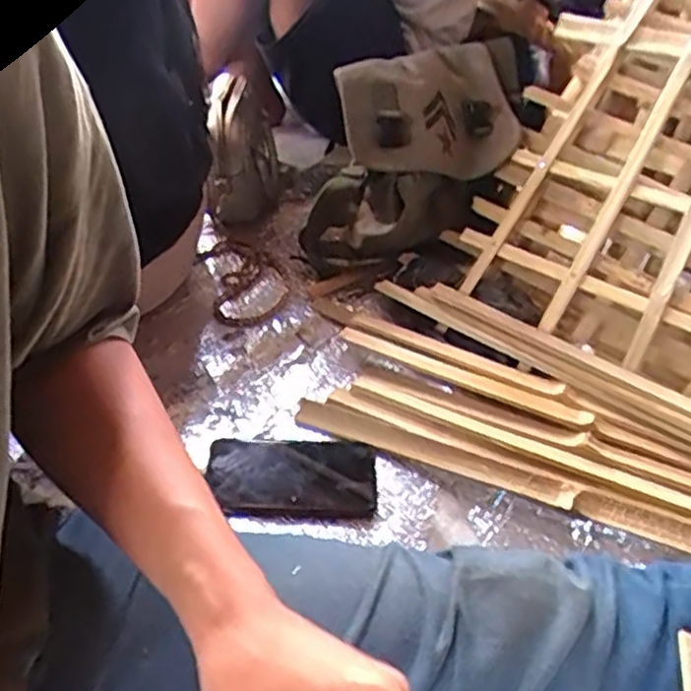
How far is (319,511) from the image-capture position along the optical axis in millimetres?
651

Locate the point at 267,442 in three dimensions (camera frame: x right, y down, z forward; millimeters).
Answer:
(-77, 96, 700)

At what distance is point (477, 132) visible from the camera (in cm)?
90.7

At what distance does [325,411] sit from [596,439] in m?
0.276

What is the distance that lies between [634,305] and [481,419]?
22.9cm

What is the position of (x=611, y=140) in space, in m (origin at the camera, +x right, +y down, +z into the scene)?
(0.325, -0.251, 0.867)

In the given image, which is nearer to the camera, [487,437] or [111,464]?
[111,464]

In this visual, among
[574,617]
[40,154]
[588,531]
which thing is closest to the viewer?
[40,154]

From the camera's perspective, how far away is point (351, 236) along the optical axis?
93.9 cm

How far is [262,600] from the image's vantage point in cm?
34.5

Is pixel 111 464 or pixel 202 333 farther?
pixel 202 333

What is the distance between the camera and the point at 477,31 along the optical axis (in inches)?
43.26

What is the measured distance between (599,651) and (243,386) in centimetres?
42.2

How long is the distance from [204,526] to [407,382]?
1.431ft

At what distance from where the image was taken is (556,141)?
35.09 inches

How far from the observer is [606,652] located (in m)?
0.472

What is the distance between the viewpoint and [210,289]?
84.7 cm

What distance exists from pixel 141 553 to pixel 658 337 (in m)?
0.658

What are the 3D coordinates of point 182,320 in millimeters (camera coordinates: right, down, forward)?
(-186, -29, 809)

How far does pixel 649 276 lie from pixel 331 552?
0.519 m

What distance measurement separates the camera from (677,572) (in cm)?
52.5

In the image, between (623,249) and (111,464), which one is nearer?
(111,464)

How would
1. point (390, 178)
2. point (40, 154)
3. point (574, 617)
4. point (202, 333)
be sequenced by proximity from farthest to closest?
point (390, 178)
point (202, 333)
point (574, 617)
point (40, 154)
